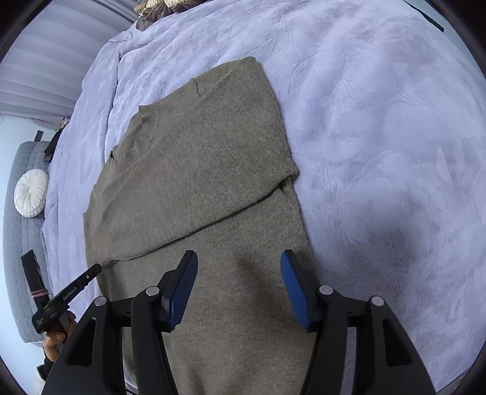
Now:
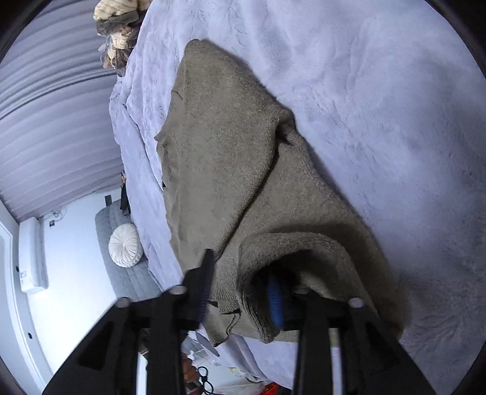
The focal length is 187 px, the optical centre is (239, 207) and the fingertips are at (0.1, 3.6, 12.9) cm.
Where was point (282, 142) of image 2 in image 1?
[279, 188]
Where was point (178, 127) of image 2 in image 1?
[172, 113]
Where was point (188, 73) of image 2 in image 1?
[228, 79]
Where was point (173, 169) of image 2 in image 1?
[135, 147]
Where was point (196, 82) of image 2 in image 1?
[228, 92]
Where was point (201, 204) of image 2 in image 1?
[153, 196]
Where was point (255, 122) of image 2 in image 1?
[270, 163]
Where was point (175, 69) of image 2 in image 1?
[209, 63]
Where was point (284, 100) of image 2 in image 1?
[297, 159]
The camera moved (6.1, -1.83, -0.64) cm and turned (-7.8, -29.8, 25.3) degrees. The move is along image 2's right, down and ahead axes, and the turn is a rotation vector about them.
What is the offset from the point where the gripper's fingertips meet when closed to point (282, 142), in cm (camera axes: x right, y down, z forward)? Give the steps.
In image 1: (279, 188)
Lens distortion: small
With the camera's turn undone = (279, 188) rotated by (7.8, 29.8, -25.3) degrees = (381, 106)
Parallax in x = 381 - 282 = 99 px
Pixels from centre = 381 - 239 = 142 px
Depth = (focal length · move right - pixels from centre · move ahead) / parallax = (187 · 6.1 - 142 · (-0.64)) / 99 = (1140.7 - (-90.88)) / 99 = 1231.58 / 99 = 12.4 cm
Right of the camera ≈ 3.0 cm
Down from the camera ≈ -4.6 cm
From the fingertips = (right, down, depth) - fingertips = (3.0, -4.6, 12.4) - (0.1, 3.6, 12.9) = (2.9, -8.2, -0.5) cm
Between the fingers? no
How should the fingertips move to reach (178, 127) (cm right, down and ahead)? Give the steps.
In image 1: (172, 113)
Lens distortion: too large to triangulate
Depth ≈ 24.0 cm
Right of the camera ≈ -8.8 cm
Down from the camera ≈ -11.4 cm
From the fingertips = (right, down, depth) - fingertips = (-8.8, -11.4, 24.0) - (0.1, 3.6, 12.9) = (-8.9, -15.0, 11.1) cm
Between the fingers? no
